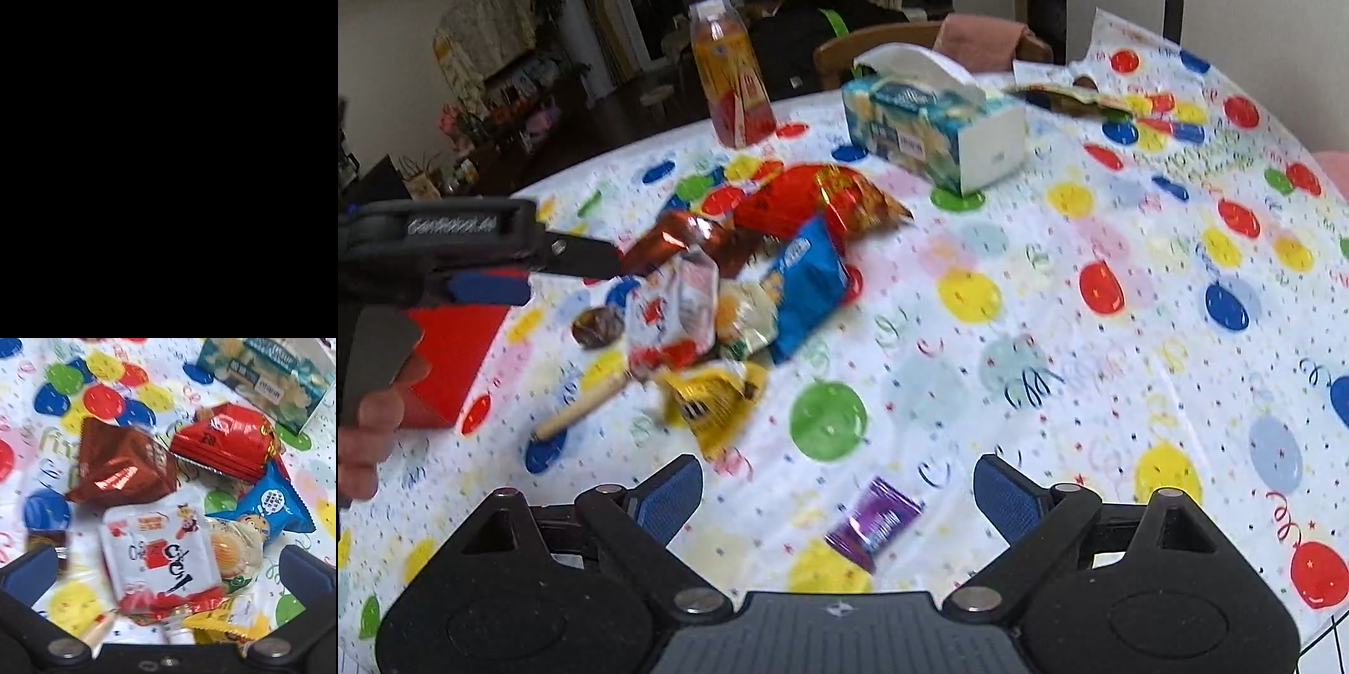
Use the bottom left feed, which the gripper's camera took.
camera depth of the red packet at 224,437 ... 0.286m.
camera depth of the tissue box at 267,372 ... 0.377m.
camera depth of the brown foil packet at 121,465 ... 0.240m.
camera depth of the blue packet at 267,504 ... 0.260m.
the red packet at 224,437 aperture needed ... 0.080m.
line length the tissue box at 267,372 to the brown foil packet at 121,465 ... 0.225m.
